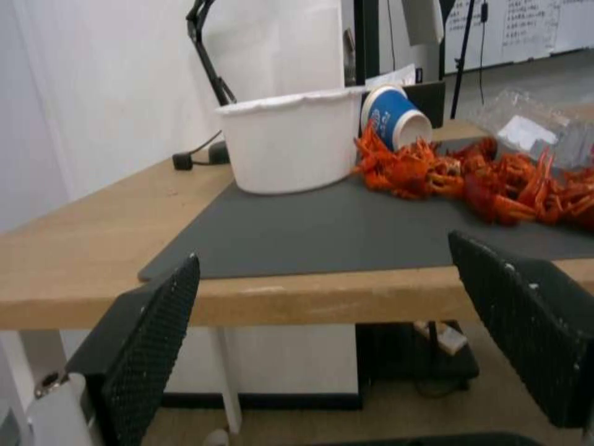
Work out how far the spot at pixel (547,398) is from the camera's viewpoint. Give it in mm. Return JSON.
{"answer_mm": 74}
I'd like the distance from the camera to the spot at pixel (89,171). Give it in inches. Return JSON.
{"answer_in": 37.4}
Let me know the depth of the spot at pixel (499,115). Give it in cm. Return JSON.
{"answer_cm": 37.8}
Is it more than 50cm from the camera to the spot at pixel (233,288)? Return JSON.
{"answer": false}
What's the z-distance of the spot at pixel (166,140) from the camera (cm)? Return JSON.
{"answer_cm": 89.1}
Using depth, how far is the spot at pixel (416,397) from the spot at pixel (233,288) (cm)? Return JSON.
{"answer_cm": 110.3}
